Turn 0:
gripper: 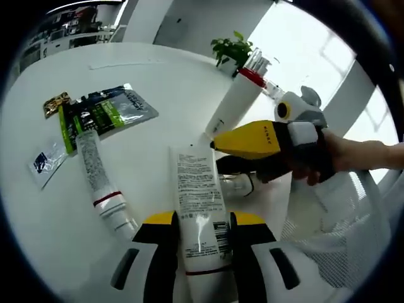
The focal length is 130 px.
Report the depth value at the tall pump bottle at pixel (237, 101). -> roughly 0.173 m
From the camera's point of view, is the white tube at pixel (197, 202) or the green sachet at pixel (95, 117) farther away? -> the green sachet
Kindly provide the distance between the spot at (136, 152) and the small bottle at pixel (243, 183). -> roughly 0.154 m
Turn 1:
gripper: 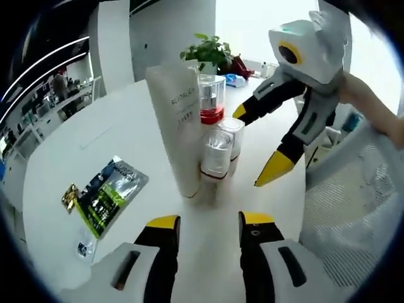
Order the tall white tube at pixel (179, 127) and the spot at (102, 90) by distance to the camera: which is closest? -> the tall white tube at pixel (179, 127)
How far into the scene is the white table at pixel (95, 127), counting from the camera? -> roughly 0.387 m
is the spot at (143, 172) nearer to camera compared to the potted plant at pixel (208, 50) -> yes
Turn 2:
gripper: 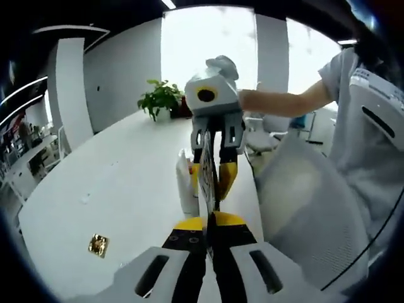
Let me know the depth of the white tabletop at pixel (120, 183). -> roughly 0.423 m
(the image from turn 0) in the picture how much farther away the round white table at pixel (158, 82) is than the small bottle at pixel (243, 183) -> roughly 0.101 m
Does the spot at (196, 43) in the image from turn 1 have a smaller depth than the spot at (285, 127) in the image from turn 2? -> no
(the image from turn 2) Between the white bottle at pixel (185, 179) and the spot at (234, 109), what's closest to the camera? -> the spot at (234, 109)
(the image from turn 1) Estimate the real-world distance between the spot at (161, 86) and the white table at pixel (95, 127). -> roughly 0.513 m
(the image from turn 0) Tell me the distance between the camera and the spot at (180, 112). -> roughly 0.243 m
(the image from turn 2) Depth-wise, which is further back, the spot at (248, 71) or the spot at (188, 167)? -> the spot at (248, 71)
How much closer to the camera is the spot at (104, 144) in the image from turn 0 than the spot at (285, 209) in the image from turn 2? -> 0.136 m
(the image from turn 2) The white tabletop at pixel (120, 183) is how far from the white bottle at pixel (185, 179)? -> roughly 0.341 m
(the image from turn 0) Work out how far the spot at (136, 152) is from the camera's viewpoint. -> roughly 0.147 m
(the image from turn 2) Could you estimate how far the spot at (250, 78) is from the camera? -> roughly 2.083 m
